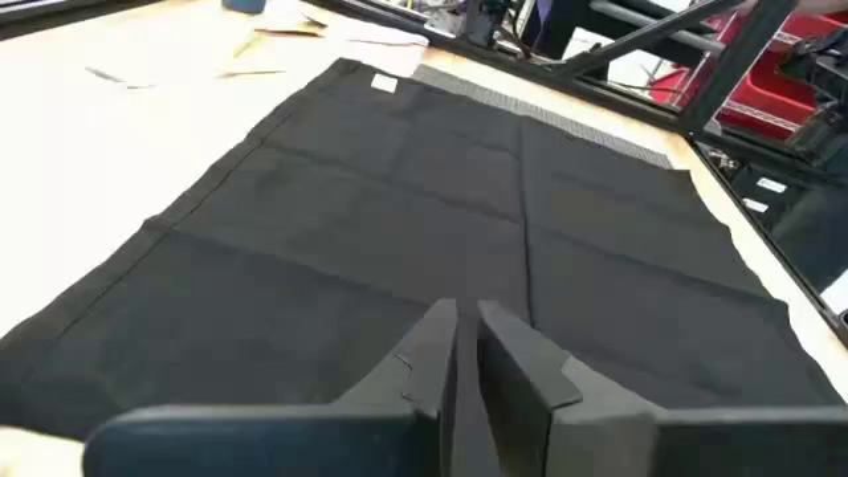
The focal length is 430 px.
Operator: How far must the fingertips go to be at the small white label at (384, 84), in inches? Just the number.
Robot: 15.7
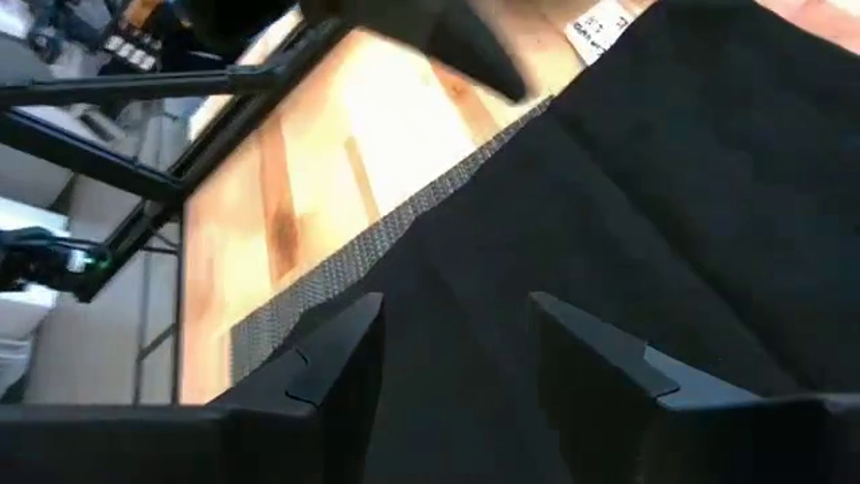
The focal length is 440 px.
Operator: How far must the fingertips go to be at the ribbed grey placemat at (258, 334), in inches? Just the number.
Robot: 13.4
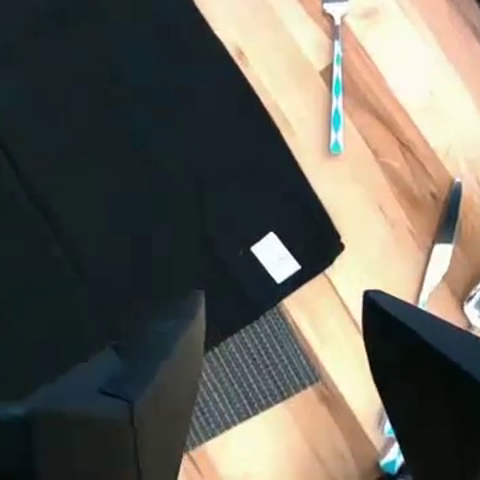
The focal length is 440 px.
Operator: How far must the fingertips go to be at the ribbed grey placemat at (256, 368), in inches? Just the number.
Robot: 11.7
